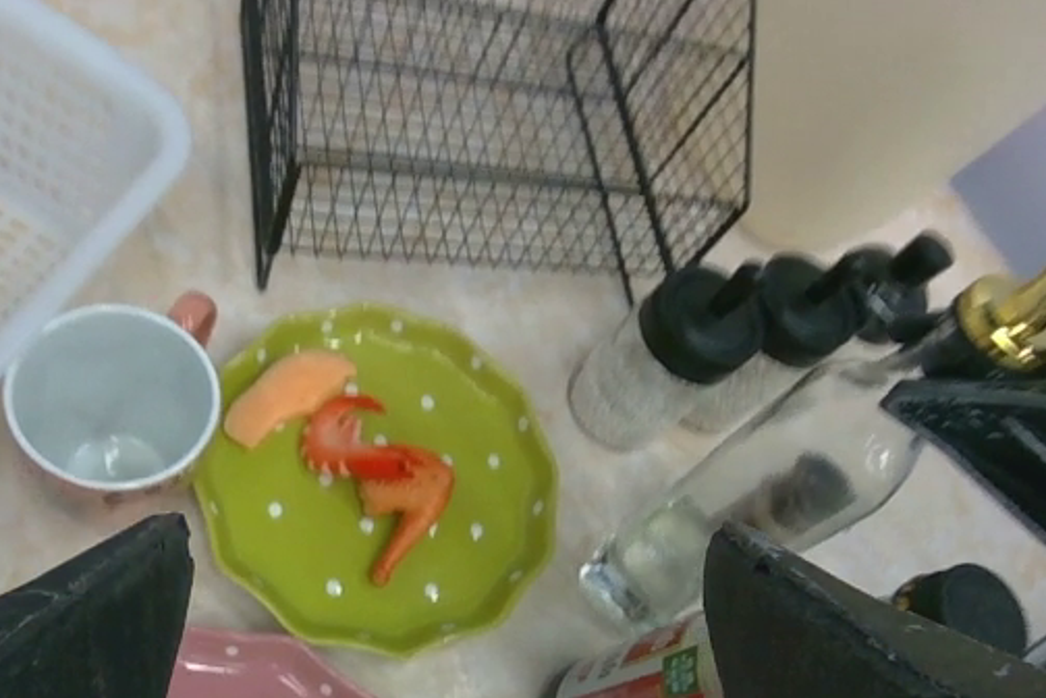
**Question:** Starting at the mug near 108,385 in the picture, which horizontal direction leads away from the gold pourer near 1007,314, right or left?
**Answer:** Left

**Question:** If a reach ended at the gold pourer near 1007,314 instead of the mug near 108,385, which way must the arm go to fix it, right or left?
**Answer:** Left

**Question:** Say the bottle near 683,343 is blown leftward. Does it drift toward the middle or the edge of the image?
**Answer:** The middle

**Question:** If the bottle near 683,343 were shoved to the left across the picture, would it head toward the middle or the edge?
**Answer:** The middle

